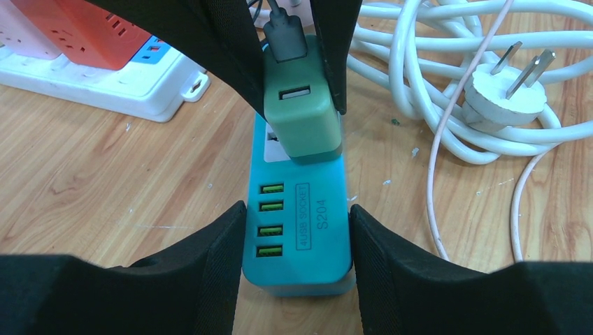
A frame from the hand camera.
Suppose the long white power strip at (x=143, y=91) and the blue USB socket block at (x=297, y=257) swapped positions. From the camera's view, which side of the long white power strip would the blue USB socket block at (x=297, y=257) sit on, right or left?

Left.

To separate the blue USB socket block at (x=297, y=257) from the long white power strip by inserting the gripper between them, on which side of the long white power strip does it enter in the image, left or right?

Right.

Would the blue USB socket block at (x=297, y=257) need a longer hook than the long white power strip to pull it in to the camera?

No.

